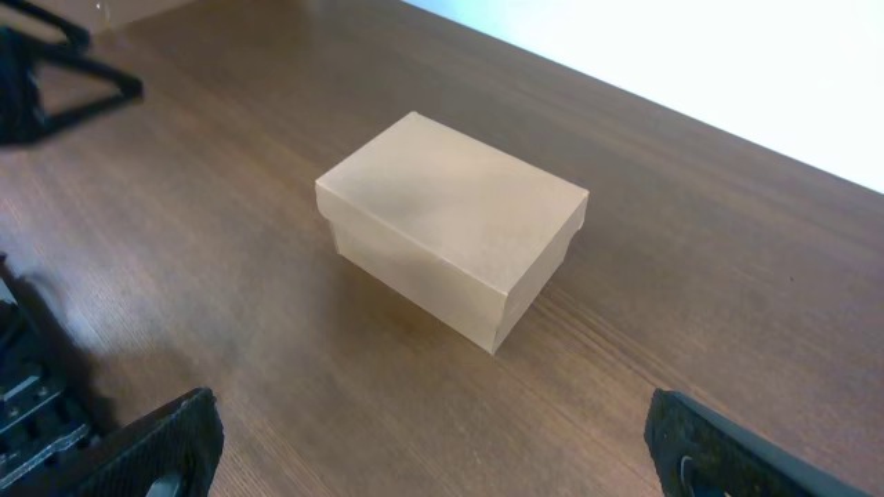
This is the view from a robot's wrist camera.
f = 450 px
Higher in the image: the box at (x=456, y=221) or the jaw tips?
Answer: the box at (x=456, y=221)
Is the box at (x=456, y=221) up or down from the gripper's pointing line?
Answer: down
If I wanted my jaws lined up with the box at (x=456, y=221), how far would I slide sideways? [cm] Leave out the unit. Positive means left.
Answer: -1.3
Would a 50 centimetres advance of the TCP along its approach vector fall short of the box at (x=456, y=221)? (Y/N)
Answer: N
